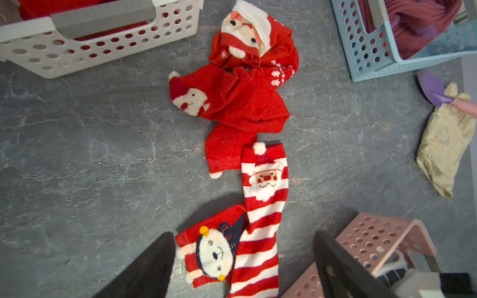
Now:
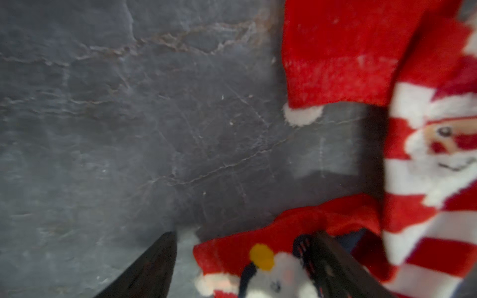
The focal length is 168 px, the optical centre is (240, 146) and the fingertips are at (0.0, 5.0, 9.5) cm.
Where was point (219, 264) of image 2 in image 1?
[187, 240]
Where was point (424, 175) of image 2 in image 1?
[254, 190]
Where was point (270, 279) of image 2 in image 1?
[208, 240]
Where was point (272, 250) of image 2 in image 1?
[208, 228]
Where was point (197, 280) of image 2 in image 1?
[177, 251]
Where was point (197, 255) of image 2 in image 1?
[177, 239]
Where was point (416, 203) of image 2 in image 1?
[254, 199]
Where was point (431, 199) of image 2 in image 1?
[257, 197]
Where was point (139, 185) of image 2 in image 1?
[151, 210]
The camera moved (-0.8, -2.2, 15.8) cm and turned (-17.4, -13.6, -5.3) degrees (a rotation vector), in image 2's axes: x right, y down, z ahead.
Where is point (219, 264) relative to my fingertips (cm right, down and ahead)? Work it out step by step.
In image 1: (187, 240)
Lens distortion: small
With the camera's turn undone = (187, 240) rotated by (17.4, 13.6, 5.3) degrees = (227, 176)
Shift in y = 176 - 264 = -88 px
Pixels from centre = 176 - 146 = 30 px
Depth = (focal length × move down - pixels from centre × move ahead) / shift = (168 × (-2.2) - 30 × 15.8) / (-88) = (-369.6 - 474) / (-88) = -843.6 / (-88) = 9.6 cm
Right of the camera ≈ -1.2 cm
Down from the camera ≈ 6.3 cm
From the fingertips = (right, down, depth) - fingertips = (-1.2, 6.3, 9.6) - (0.0, 5.0, 9.5) = (-1.2, 1.3, 0.1) cm
Between the fingers? maybe
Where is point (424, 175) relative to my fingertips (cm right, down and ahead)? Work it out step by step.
In image 1: (254, 190)
Lens distortion: small
With the camera's turn undone = (254, 190) rotated by (17.4, 13.6, 5.3) degrees = (293, 142)
Shift in x = 293 - 424 = -131 px
Pixels from centre = 293 - 240 = 53 px
Depth = (focal length × move right - pixels from centre × move ahead) / shift = (168 × (-0.8) - 53 × 15.8) / (-131) = (-134.4 - 837.4) / (-131) = -971.8 / (-131) = 7.4 cm
Right of the camera = (x - centre x) × depth / focal length = (424 - 240) × 7.4 / 168 = 8.1 cm
Down from the camera = (y - centre y) × depth / focal length = (175 - 146) × 7.4 / 168 = 1.3 cm
From the fingertips = (right, down, depth) - fingertips = (8.1, 1.3, 7.4) - (0.0, 5.0, 9.5) = (8.1, -3.7, -2.1) cm
Between the fingers? no
